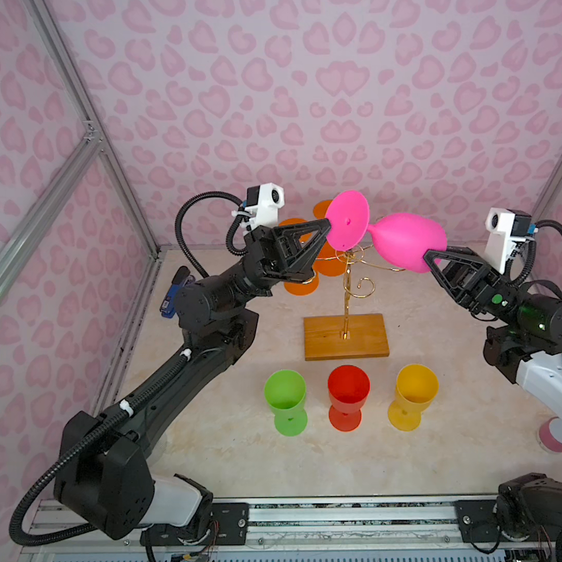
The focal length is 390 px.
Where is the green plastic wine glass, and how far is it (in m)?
(285, 391), 0.812 m
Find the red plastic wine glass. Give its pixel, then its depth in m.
(349, 386), 0.783 m
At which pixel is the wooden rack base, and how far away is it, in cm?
(367, 333), 100.4 cm
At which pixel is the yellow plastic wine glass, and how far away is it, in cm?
(416, 385), 80.9 cm
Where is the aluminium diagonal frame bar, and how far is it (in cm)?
(86, 144), 90.0 cm
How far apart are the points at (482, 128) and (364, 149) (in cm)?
29.7
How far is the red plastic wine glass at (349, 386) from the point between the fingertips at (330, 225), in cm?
40.6
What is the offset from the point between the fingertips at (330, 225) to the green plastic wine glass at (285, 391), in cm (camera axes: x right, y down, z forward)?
-8.5, 30.4, 31.4
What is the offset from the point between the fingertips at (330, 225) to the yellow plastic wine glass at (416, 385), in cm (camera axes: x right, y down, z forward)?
19.0, 29.1, 31.2
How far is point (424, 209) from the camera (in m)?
1.173
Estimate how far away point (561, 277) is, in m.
1.098
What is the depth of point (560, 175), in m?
1.046
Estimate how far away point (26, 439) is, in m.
0.745
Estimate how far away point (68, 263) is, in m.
0.875
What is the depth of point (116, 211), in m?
1.072
